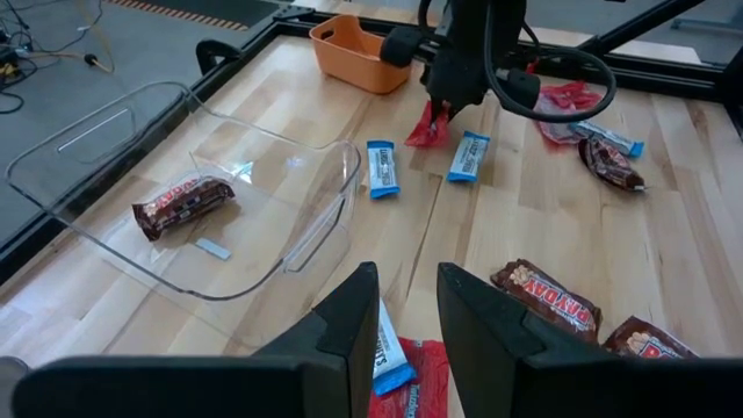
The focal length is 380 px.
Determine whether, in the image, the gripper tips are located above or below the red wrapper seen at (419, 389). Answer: above
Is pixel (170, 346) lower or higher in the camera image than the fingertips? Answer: lower
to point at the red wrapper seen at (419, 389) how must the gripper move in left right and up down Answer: right by 2.3 cm and down by 16.7 cm
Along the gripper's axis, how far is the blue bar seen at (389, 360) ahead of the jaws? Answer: 13.3 cm
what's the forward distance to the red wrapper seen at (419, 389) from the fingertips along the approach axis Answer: 12.4 cm
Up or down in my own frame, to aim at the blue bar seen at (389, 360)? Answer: down
